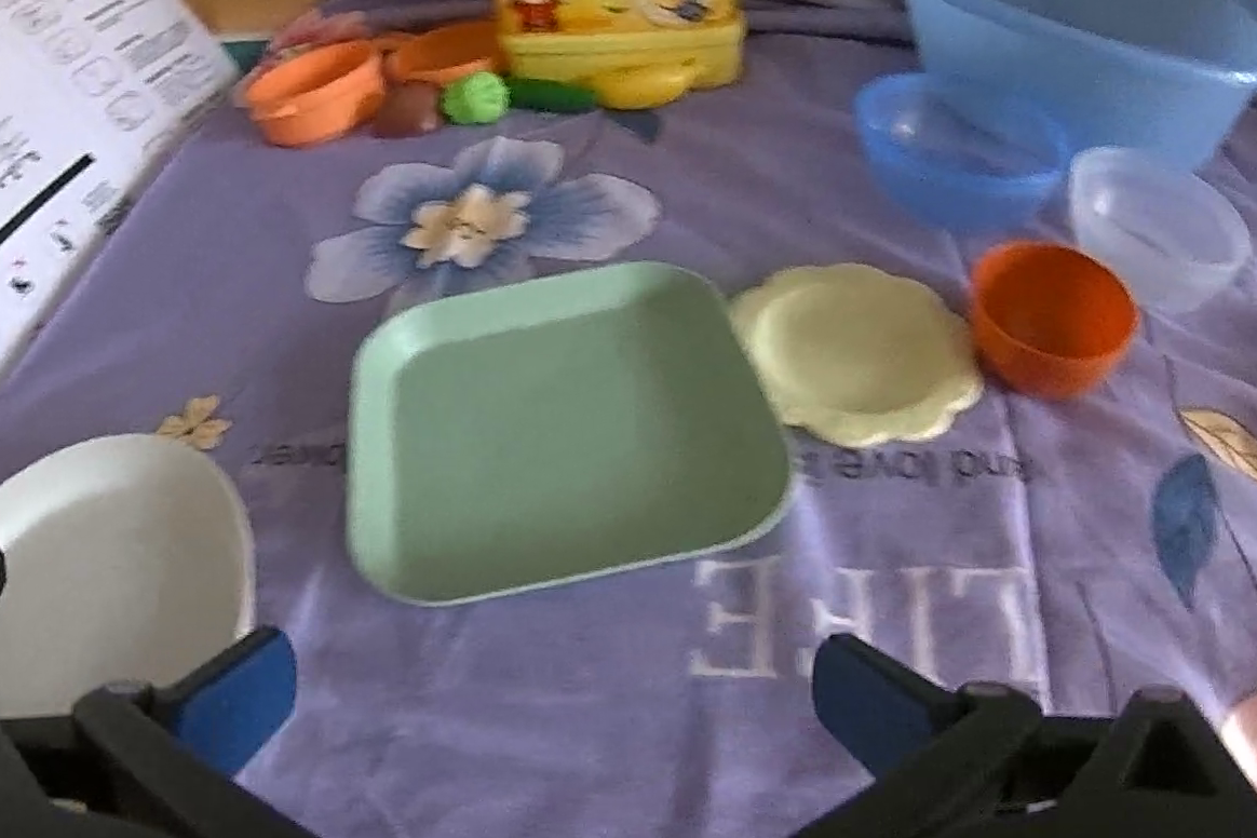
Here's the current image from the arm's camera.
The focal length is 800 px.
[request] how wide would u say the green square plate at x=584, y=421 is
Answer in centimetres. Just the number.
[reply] 14.2
